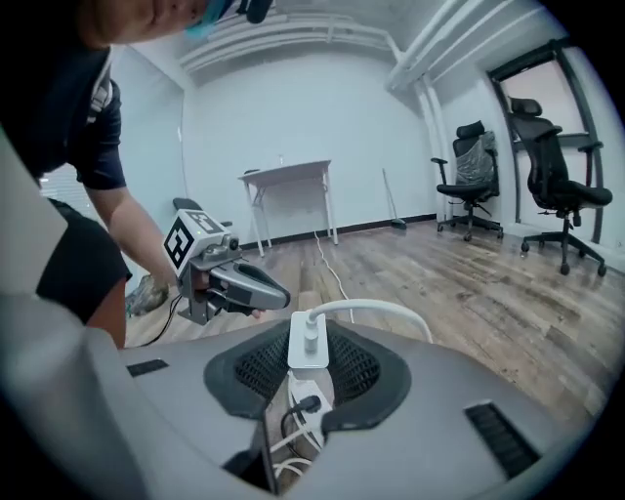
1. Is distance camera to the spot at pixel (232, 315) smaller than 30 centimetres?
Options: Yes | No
No
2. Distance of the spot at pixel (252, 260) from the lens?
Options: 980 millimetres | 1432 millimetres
1432 millimetres
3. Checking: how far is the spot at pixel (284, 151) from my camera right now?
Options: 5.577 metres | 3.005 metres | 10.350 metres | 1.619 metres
1.619 metres
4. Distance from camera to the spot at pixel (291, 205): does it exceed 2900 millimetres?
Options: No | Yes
No
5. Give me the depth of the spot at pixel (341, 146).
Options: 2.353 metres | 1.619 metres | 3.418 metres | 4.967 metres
1.619 metres
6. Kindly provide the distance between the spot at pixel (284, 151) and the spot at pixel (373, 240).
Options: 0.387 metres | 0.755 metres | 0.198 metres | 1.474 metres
1.474 metres
